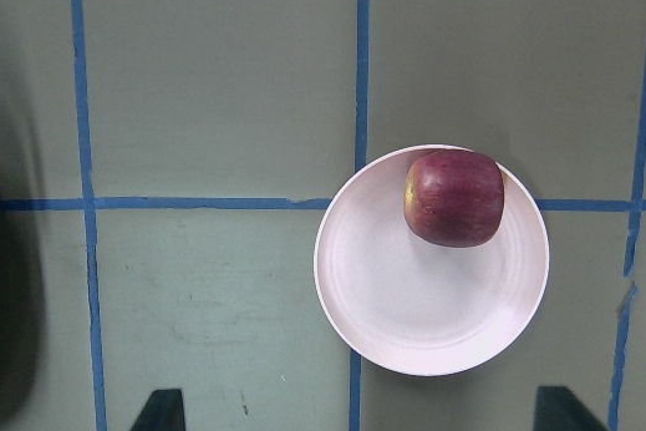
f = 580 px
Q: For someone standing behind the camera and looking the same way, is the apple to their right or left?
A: Right.
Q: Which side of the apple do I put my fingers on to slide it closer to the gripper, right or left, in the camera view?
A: Right.
